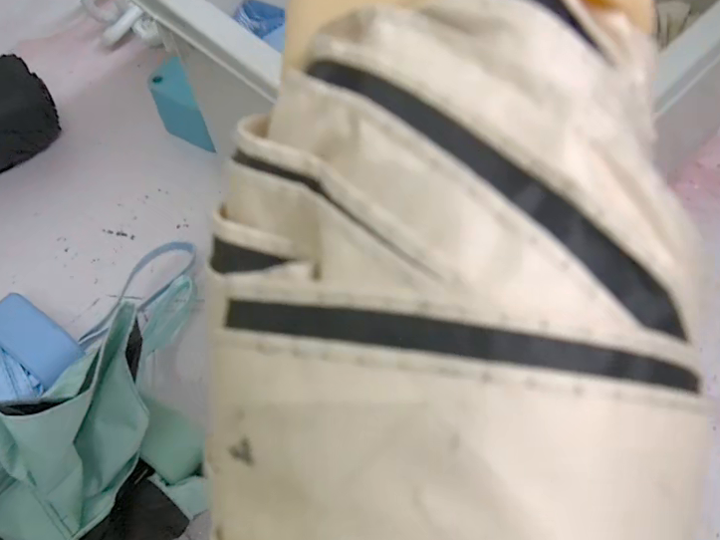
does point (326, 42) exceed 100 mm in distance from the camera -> No
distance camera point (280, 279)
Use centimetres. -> Around 6.5 cm
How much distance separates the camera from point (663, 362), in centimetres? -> Around 5.8 cm
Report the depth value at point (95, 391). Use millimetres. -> Around 247 mm
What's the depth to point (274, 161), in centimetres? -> Around 7.2 cm
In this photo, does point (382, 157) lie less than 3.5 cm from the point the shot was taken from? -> No
